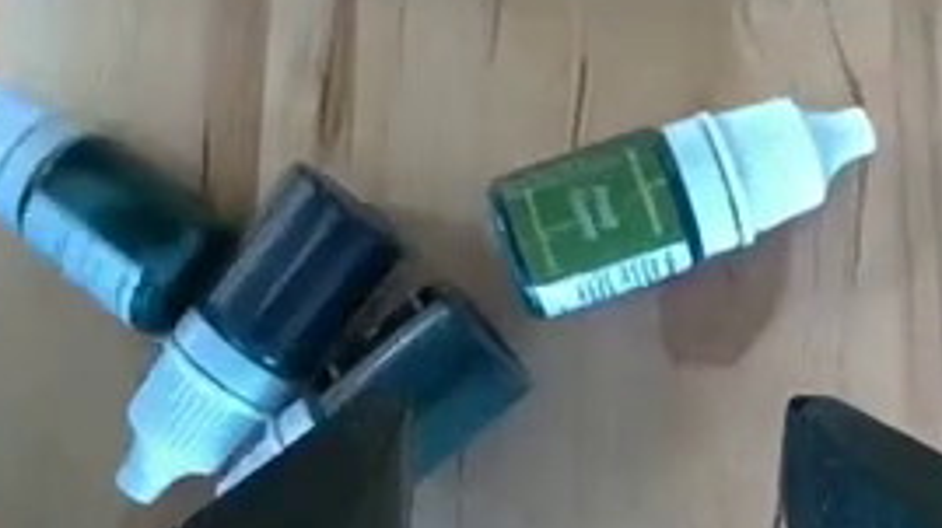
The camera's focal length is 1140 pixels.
To slide the white cap seen at column 5, row 134 away from the tiny dark-labelled food coloring bottle seen at column 614, row 215, which way should I push it, right or left, from the camera's view?
Answer:
left
A point further along the ray from the tiny dark-labelled food coloring bottle seen at column 614, row 215 past the white cap seen at column 5, row 134 lies on which side of the white cap seen at column 5, row 134, right or left?
Answer:
left
